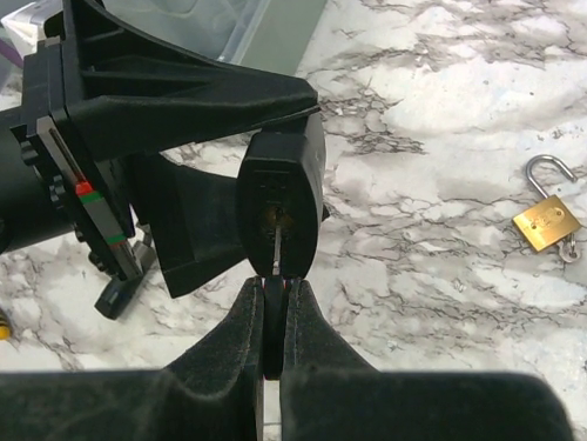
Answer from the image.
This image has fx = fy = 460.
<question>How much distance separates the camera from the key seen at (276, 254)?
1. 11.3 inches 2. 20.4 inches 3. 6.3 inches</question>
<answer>3</answer>
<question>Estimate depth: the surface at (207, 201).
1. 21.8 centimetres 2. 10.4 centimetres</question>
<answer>1</answer>
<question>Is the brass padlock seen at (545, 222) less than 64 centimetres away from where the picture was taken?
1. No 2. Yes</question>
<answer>2</answer>
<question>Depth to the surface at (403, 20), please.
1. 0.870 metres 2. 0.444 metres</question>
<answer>2</answer>
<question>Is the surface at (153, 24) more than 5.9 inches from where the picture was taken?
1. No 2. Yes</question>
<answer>2</answer>
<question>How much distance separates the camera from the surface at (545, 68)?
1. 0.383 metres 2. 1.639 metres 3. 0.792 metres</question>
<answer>1</answer>
